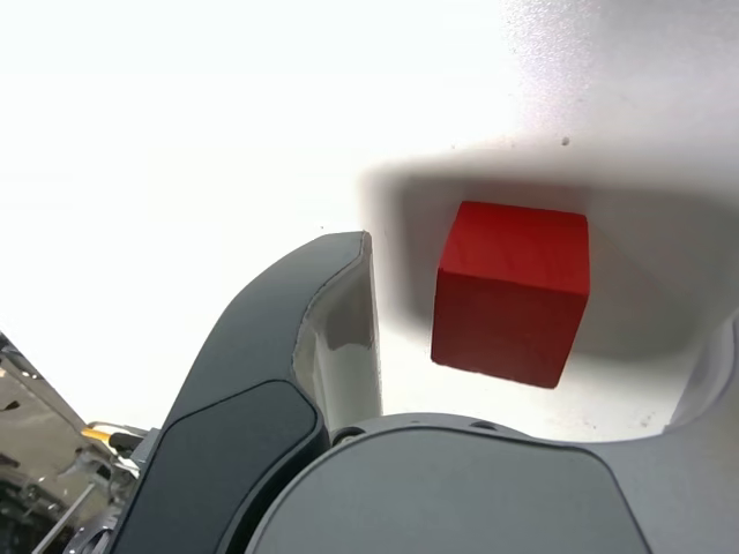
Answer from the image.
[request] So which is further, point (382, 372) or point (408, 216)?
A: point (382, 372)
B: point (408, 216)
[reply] A
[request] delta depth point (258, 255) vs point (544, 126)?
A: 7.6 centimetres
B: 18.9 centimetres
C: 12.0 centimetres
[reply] A
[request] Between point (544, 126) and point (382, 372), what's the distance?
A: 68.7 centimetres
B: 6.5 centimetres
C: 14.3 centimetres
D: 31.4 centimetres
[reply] C
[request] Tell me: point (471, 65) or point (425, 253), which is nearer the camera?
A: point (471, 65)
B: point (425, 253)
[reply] A
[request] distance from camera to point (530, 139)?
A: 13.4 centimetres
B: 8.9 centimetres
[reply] A
